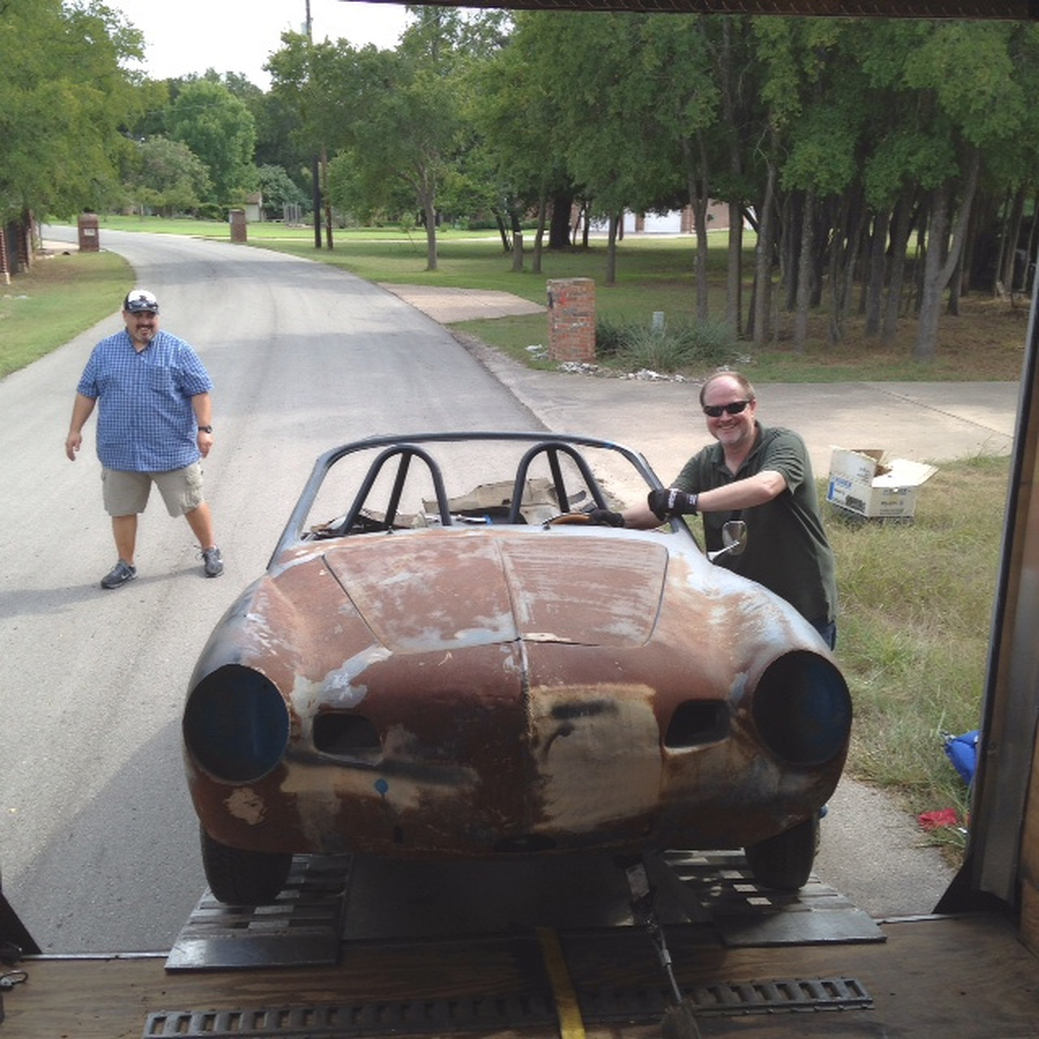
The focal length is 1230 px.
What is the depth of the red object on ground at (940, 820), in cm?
459.8
